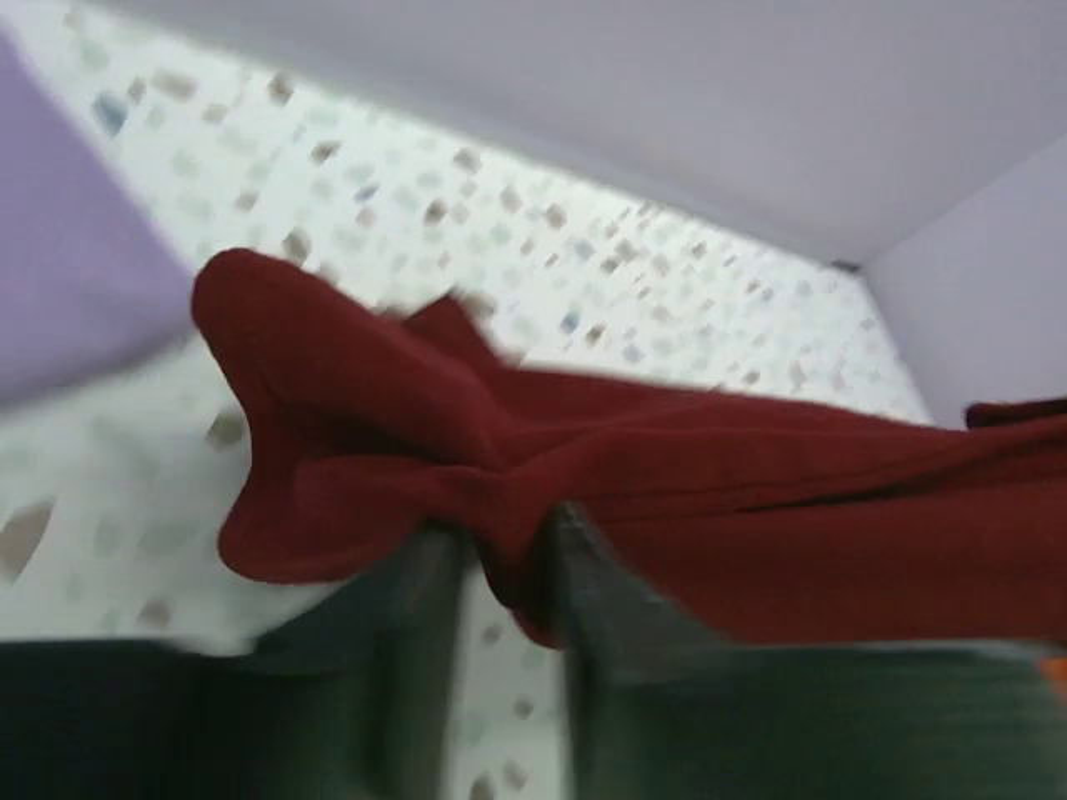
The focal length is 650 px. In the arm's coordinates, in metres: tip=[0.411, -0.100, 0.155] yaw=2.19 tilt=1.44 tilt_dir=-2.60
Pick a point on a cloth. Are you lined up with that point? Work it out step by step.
Cloth: pixel (94, 292)
Spot straight below the gripper: (508, 512)
Offset right in the image: about -0.110 m
Offset up in the image: about 0.110 m
Image right, in the arm's axes = (cos(yaw), sin(yaw)) = (cos(2.19), sin(2.19)) = (-0.580, 0.814)
Image up, in the arm's axes = (-sin(yaw), cos(yaw)) = (-0.814, -0.580)
Move = offset right * image right + offset up * image up = -0.110 * (-0.580, 0.814) + 0.110 * (-0.814, -0.580) = (-0.026, -0.153) m
Goal = tip + move = (0.411, -0.100) + (-0.026, -0.153) = (0.385, -0.253) m
Distance to move = sqrt((-0.026)^2 + (-0.153)^2) = 0.155 m
Lined up (within 0.02 m)? 0.155 >= 0.02, so no
